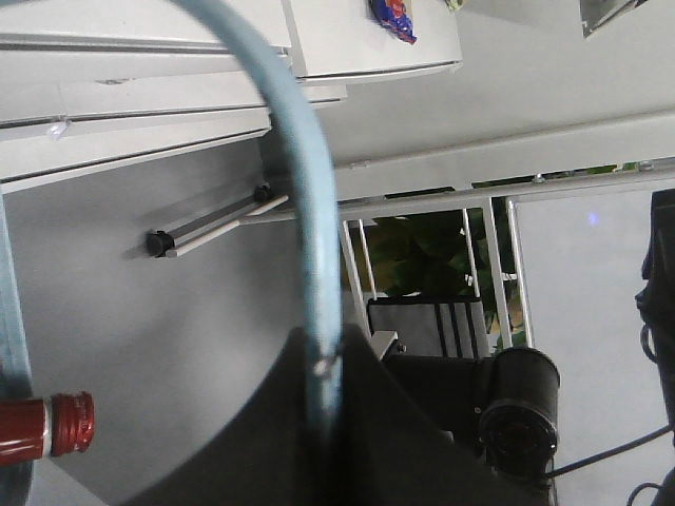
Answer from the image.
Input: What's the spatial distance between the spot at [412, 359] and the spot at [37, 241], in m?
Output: 0.87
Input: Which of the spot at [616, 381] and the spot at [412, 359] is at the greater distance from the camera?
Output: spot at [616, 381]
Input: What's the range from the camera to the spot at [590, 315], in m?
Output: 1.22
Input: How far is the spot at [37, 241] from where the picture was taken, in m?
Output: 1.05
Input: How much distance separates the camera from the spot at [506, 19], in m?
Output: 1.32
